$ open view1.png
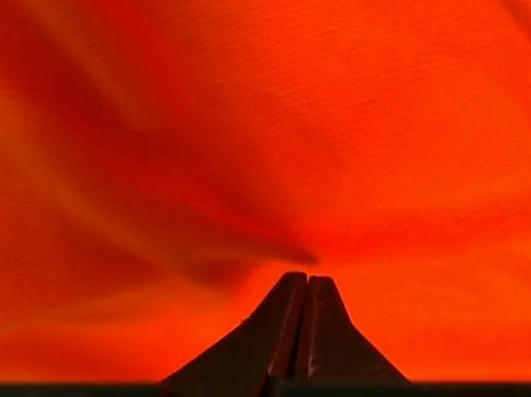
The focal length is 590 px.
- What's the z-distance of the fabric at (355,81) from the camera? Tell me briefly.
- Looks like 14.0 centimetres.
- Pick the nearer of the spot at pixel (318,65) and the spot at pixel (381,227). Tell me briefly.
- The spot at pixel (318,65) is nearer.
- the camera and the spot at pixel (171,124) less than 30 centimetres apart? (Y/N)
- Y
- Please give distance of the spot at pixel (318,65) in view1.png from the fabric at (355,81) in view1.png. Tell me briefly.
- They're about 1.0 centimetres apart.
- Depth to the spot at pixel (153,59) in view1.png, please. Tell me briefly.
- The camera is 13.3 centimetres from the spot at pixel (153,59) in view1.png.
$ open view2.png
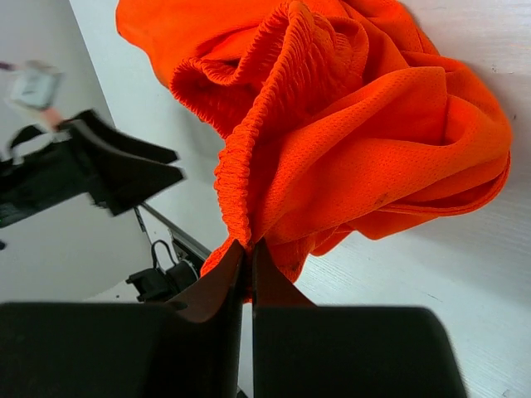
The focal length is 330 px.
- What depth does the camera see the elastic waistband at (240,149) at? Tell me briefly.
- 13.0 centimetres, roughly.
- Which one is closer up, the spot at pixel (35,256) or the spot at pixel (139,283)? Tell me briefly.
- The closer one is the spot at pixel (139,283).
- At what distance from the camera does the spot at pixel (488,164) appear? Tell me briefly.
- About 16.2 centimetres.
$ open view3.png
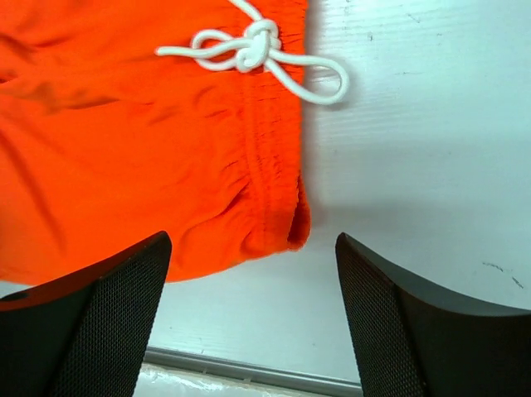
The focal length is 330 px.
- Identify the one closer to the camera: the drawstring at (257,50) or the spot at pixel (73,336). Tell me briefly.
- Looks like the spot at pixel (73,336).
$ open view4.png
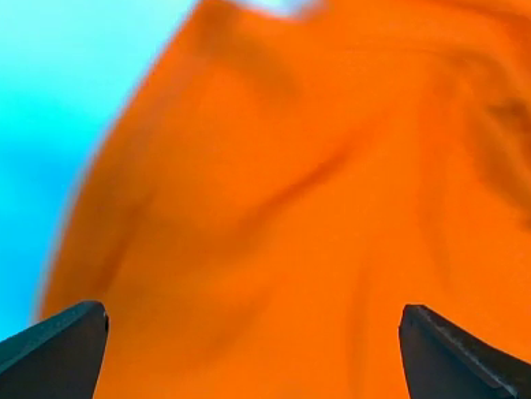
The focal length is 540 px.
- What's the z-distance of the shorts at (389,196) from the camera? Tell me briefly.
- Somewhere near 31.2 centimetres.
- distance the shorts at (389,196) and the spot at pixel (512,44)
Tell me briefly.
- About 10.5 centimetres apart.
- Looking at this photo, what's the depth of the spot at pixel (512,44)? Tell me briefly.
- Looks like 30.2 centimetres.
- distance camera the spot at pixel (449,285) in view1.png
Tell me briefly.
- Around 19.0 centimetres.
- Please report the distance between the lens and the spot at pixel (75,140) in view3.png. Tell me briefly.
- Depth: 30.8 centimetres.
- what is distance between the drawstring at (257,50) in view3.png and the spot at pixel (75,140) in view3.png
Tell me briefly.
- 20.3 centimetres
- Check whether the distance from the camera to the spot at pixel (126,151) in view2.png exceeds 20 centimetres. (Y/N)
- Y
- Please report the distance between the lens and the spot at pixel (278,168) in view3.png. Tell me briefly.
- Around 24.2 centimetres.
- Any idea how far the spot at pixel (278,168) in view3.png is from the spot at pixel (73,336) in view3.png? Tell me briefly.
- I get 18.5 centimetres.
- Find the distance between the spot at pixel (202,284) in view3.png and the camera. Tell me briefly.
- Its depth is about 33.7 centimetres.
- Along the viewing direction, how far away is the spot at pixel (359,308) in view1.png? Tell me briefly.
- Somewhere near 18.9 centimetres.
